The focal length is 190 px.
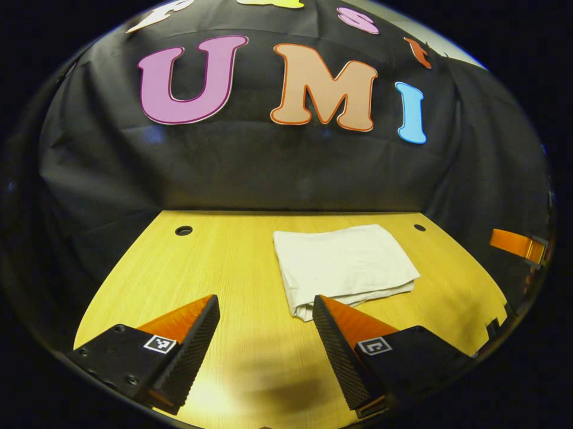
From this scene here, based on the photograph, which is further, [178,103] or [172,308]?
[178,103]

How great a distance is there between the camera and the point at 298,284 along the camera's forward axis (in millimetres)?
338

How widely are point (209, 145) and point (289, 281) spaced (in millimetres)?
424

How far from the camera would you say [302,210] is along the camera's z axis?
0.634 metres

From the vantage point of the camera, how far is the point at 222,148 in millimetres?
457

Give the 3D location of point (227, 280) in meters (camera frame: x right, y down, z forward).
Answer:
(-0.119, 0.154, 0.357)

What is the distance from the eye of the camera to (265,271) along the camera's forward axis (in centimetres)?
39.0

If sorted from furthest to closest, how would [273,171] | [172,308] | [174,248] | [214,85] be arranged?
[273,171]
[174,248]
[214,85]
[172,308]

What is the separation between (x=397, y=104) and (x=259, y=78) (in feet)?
1.365

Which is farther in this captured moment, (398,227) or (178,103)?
(398,227)

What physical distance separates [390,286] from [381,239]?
0.504ft

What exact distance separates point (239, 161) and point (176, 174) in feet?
0.649

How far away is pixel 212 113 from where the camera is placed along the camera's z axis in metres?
0.388

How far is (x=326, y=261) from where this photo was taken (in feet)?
1.315

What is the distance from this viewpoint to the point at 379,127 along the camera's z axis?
1.541 ft

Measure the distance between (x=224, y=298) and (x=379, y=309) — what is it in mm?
302

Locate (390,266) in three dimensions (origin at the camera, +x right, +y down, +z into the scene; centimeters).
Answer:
(23.2, 12.7, 36.5)

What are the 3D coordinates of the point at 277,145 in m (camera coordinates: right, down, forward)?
(-0.022, -0.206, 0.472)

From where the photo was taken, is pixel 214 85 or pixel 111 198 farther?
pixel 111 198

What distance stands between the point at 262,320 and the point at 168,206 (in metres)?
0.513

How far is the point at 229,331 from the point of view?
0.807 ft

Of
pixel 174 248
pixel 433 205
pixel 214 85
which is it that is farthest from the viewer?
pixel 433 205

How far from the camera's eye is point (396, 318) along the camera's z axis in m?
0.274
